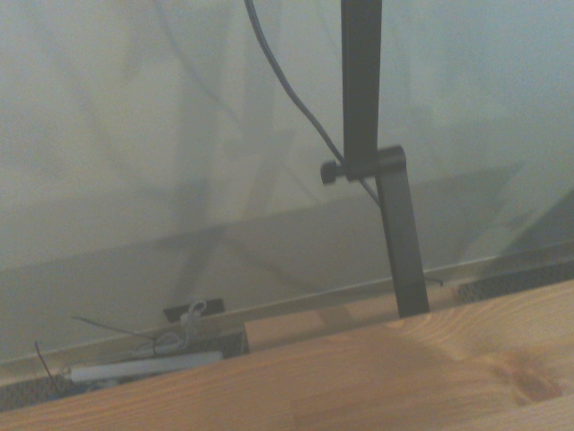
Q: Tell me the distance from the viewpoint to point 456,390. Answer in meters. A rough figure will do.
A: 0.43 m
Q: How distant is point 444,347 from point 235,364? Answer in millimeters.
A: 171 mm
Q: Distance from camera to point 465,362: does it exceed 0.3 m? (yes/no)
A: Yes
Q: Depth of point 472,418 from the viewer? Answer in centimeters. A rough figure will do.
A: 42 cm
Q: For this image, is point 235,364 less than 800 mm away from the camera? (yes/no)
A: Yes
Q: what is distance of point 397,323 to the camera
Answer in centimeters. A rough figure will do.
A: 46 cm
